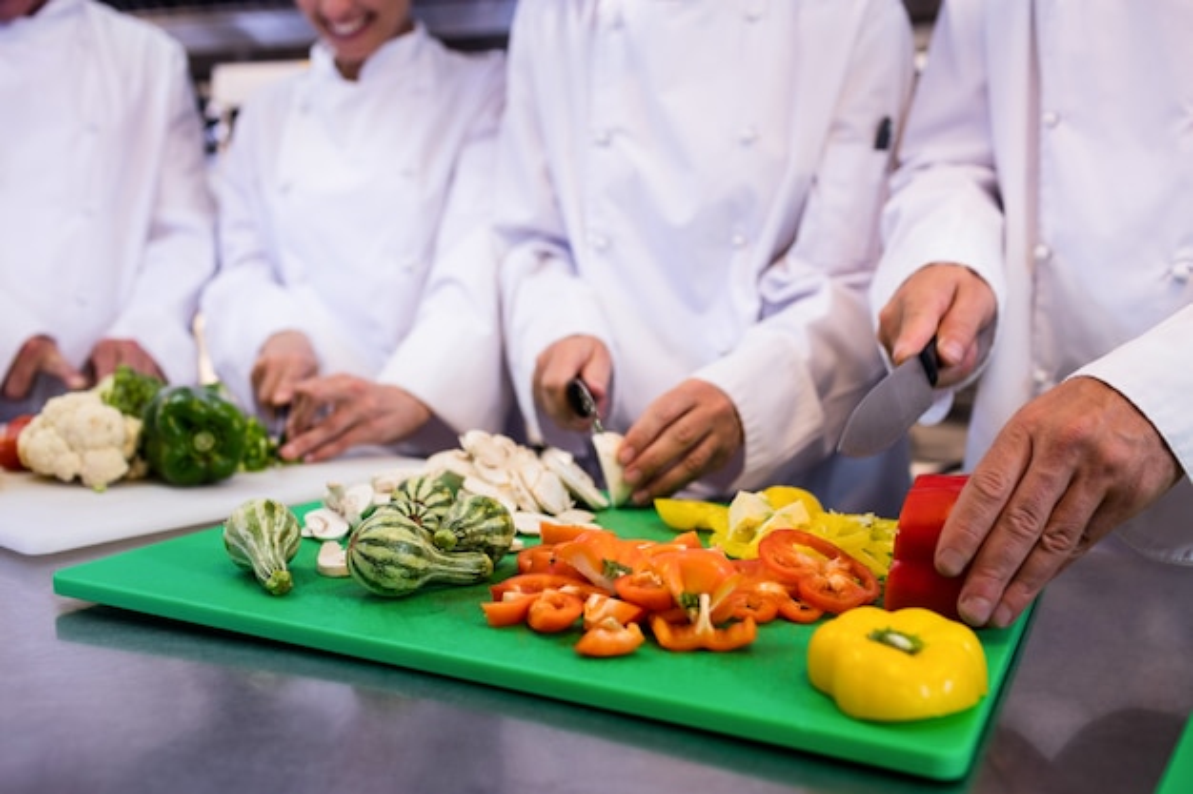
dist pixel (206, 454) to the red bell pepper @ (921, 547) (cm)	60.8
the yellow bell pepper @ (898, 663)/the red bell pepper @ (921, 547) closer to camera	yellow bell pepper
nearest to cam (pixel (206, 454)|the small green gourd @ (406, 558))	small green gourd @ (406, 558)
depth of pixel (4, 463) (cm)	140.9
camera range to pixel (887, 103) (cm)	150.3
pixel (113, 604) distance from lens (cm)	102.8
